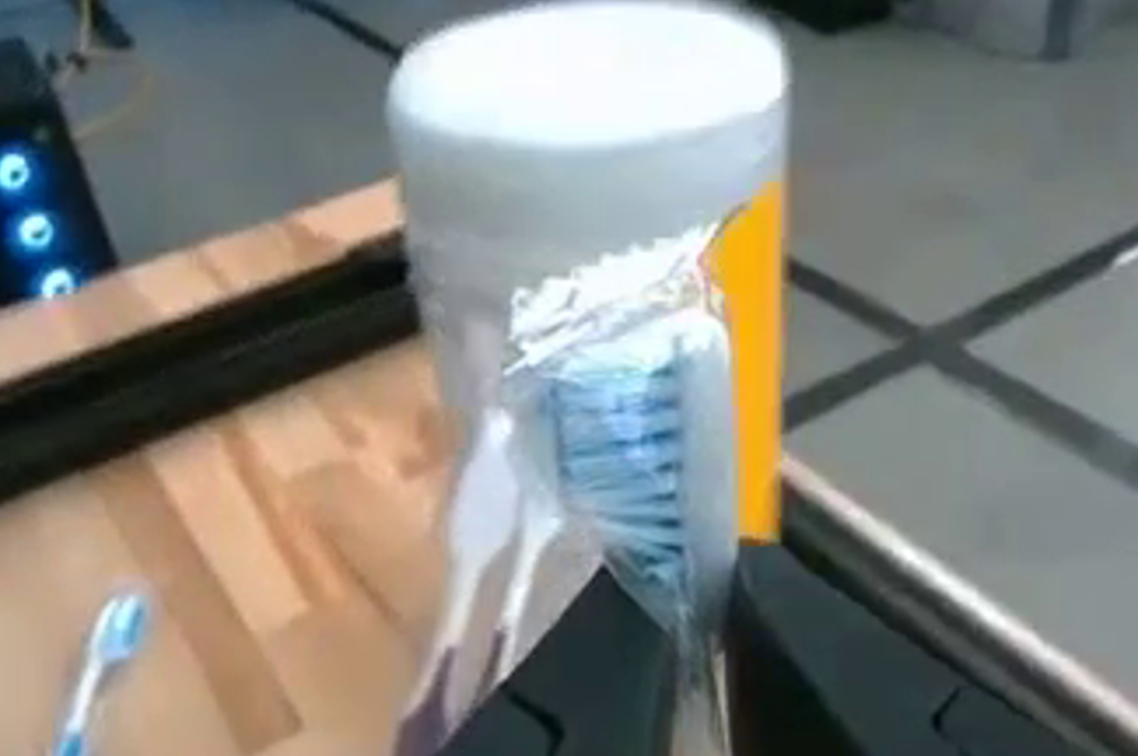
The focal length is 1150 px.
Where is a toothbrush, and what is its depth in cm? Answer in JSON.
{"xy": [117, 631], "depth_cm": 42.9}
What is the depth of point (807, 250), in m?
2.330
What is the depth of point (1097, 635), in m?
1.470
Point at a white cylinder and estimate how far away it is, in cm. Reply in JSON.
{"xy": [586, 110], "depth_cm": 27.3}
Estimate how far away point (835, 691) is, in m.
0.077
